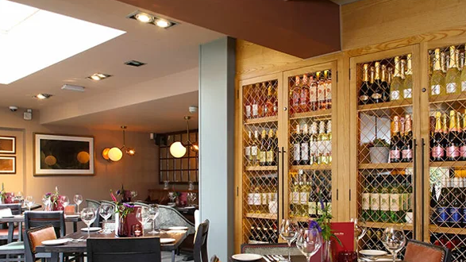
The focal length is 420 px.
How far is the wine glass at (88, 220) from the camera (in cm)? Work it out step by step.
Endpoints: (89, 207), (88, 236)
Actual size ≈ 26.0 cm
Size in pixels = √((89 − 88)² + (236 − 207)²) = 29 px
Distance from the camera = focal length × actual size ÷ size in pixels = 420 × 26.0 ÷ 29 = 376.6 cm
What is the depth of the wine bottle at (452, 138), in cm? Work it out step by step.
Endpoints: (453, 109), (453, 160)
Actual size ≈ 35.5 cm
Size in pixels = 160 − 109 = 51 px
Distance from the camera = focal length × actual size ÷ size in pixels = 420 × 35.5 ÷ 51 = 292.4 cm
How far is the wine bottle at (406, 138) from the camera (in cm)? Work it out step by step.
Endpoints: (406, 114), (406, 162)
Actual size ≈ 35.9 cm
Size in pixels = 162 − 114 = 48 px
Distance from the camera = focal length × actual size ÷ size in pixels = 420 × 35.9 ÷ 48 = 314.1 cm
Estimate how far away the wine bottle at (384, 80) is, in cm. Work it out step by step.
Endpoints: (384, 64), (384, 102)
Actual size ≈ 28.9 cm
Size in pixels = 102 − 64 = 38 px
Distance from the camera = focal length × actual size ÷ size in pixels = 420 × 28.9 ÷ 38 = 319.4 cm
